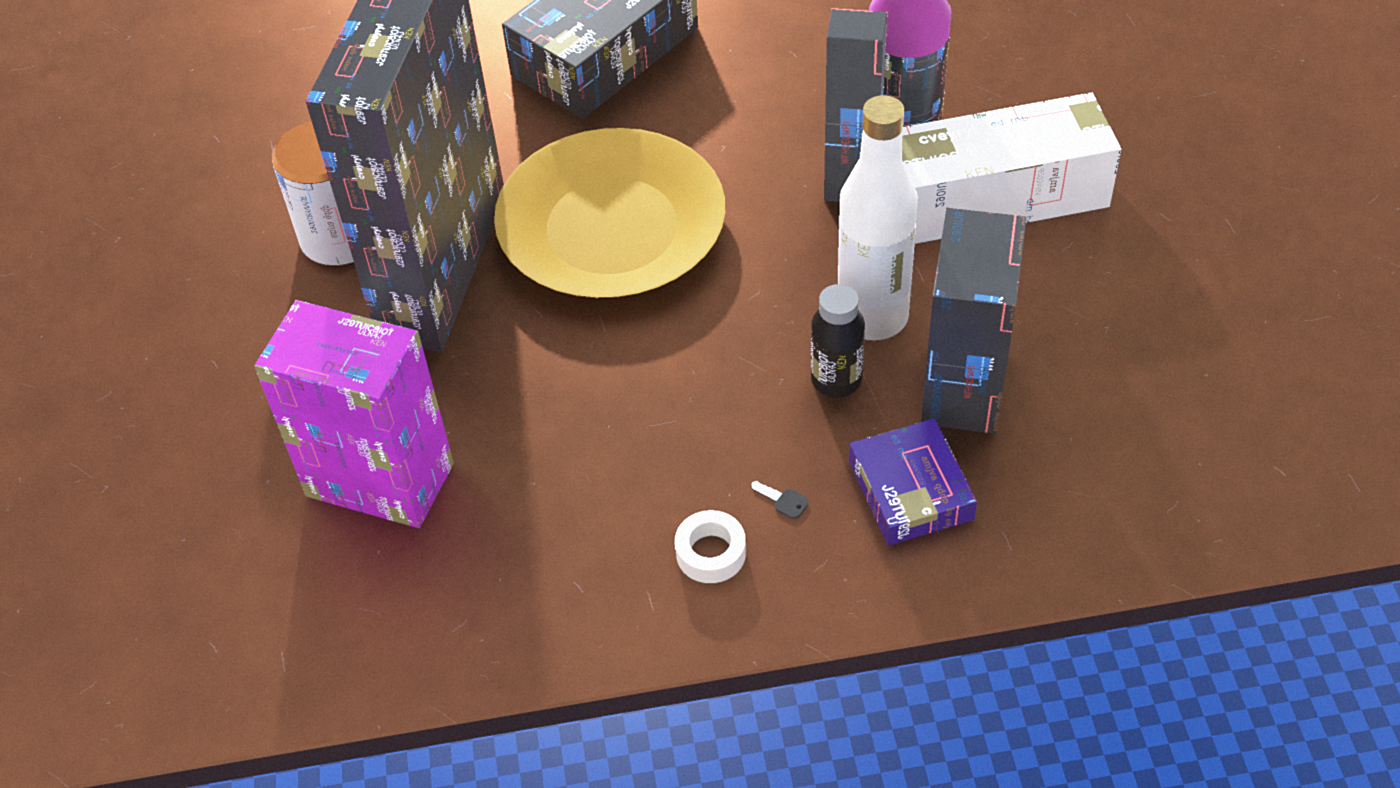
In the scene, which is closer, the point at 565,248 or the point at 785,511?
the point at 785,511

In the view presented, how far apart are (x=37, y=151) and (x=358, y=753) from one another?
2.337 ft

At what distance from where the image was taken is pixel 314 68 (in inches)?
66.21

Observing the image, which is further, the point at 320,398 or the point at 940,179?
the point at 940,179

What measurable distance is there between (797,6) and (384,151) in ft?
1.890

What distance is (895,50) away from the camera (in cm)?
147.3

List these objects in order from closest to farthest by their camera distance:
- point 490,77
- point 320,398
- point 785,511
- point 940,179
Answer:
point 320,398 → point 785,511 → point 940,179 → point 490,77

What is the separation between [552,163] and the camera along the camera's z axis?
1.565 metres

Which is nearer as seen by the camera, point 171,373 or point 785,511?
point 785,511

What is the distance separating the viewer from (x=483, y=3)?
1.729 m

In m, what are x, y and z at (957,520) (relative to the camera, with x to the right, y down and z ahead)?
(0.196, 0.096, 1.328)

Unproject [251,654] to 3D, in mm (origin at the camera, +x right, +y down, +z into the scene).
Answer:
(-332, 193, 1292)

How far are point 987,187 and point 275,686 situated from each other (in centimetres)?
70.2

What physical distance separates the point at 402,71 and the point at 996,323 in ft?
1.544

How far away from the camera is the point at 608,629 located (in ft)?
4.238

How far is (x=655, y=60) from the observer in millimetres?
1665

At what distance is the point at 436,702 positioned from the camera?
1.261 metres

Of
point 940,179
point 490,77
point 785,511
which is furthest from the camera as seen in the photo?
point 490,77

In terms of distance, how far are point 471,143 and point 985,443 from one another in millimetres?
489

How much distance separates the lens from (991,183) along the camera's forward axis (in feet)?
4.821

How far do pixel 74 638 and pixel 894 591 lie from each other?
0.614 metres

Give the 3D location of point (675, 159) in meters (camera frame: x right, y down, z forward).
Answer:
(-0.022, -0.209, 1.561)

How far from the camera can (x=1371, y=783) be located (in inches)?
83.77
